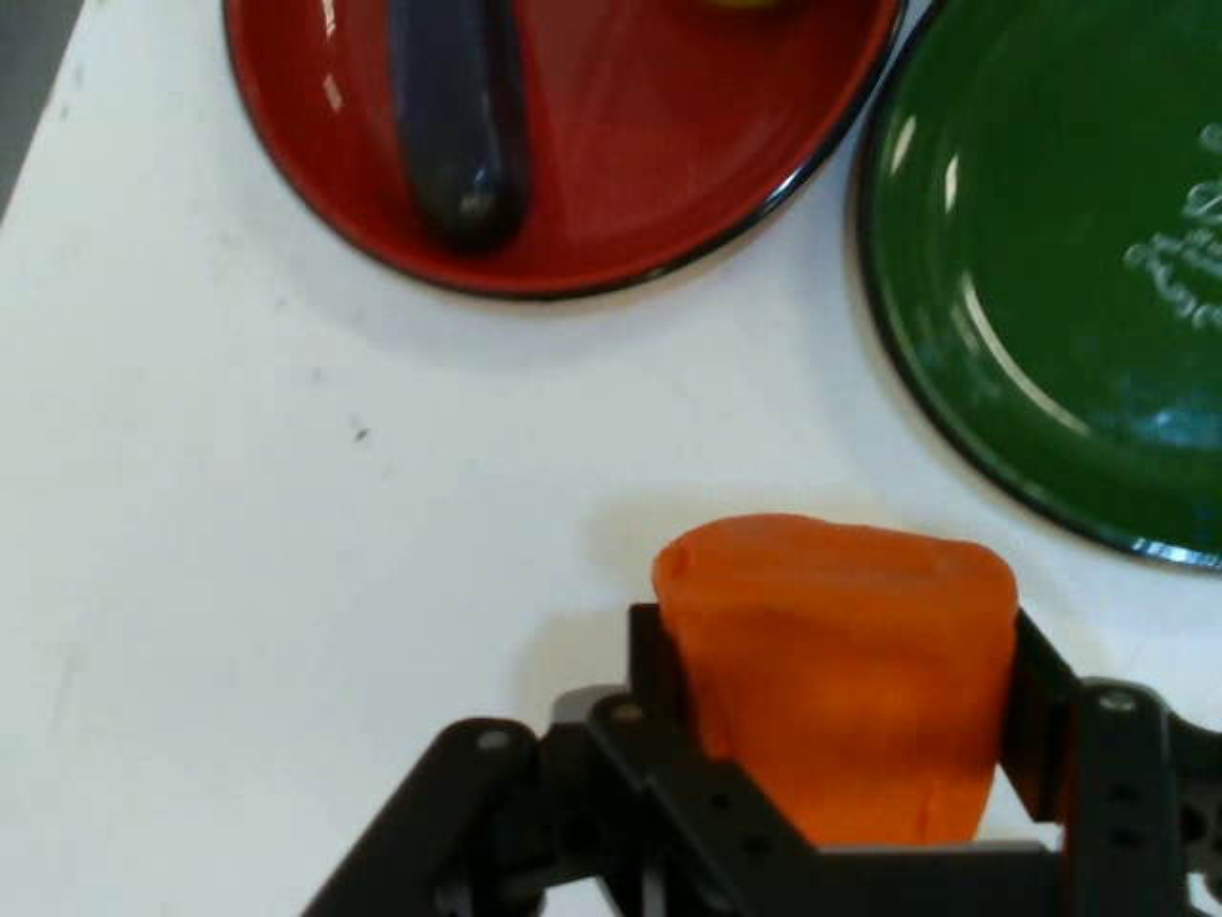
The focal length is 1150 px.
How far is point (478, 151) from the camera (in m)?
0.405
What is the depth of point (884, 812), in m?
0.161
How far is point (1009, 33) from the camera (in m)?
0.378
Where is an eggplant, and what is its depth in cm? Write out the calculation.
Location: (457, 117)
Edge pixels: (396, 131), (525, 119)
Apparent span = sqrt((525 - 396)^2 + (131 - 119)^2) = 130 px
True span ≈ 4.7 cm
Depth = focal length * true span / apparent span = 1150 * 4.7 / 130 = 41.6 cm
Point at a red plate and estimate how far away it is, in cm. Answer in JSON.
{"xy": [631, 174], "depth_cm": 41.9}
